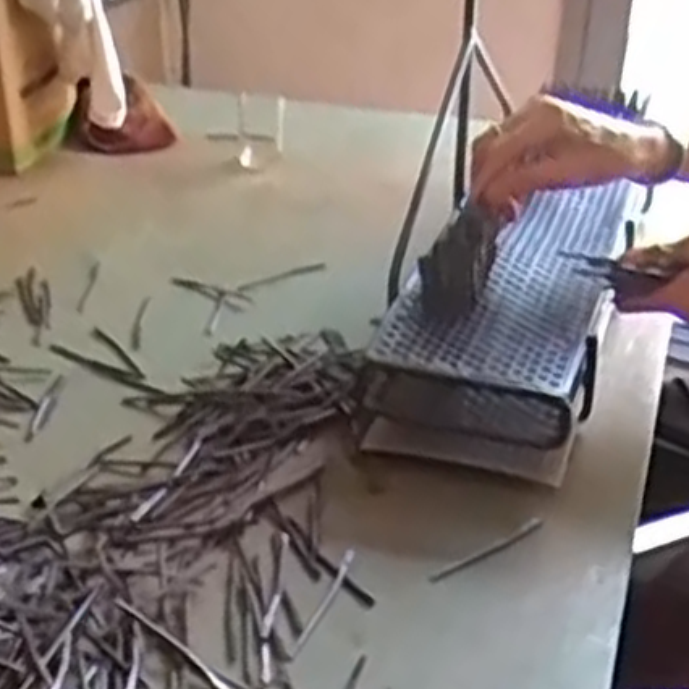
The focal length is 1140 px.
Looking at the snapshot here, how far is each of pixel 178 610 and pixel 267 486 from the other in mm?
143

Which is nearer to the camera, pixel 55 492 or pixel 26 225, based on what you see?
pixel 55 492

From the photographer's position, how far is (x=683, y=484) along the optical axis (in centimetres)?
107.6

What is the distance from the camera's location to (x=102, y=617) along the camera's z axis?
0.67 metres

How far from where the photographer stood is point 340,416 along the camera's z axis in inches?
34.11

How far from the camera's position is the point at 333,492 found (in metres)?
0.81

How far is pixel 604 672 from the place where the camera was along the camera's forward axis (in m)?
0.66

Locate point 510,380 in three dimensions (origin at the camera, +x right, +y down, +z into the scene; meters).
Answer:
(0.114, 0.025, 0.786)

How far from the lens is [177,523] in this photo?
29.65 inches

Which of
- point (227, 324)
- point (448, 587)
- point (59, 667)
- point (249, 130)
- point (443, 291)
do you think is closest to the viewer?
point (59, 667)

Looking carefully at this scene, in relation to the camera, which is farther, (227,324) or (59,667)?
(227,324)

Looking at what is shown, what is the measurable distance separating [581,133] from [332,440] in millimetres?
301

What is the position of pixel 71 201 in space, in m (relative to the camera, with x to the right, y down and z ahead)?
(-0.307, -0.161, 1.287)

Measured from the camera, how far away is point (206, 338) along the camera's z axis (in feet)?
3.29

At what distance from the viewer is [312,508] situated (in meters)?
0.78

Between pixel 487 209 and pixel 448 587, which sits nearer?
pixel 448 587

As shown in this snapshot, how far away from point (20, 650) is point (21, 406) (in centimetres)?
30.6

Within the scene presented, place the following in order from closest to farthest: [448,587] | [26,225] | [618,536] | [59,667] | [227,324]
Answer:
[59,667]
[448,587]
[618,536]
[227,324]
[26,225]

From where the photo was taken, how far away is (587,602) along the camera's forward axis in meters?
0.71

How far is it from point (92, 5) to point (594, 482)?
814 millimetres

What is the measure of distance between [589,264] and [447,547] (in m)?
0.26

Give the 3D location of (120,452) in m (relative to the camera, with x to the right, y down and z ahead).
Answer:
(-0.167, 0.080, 0.838)

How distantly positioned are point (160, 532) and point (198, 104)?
31.76 inches
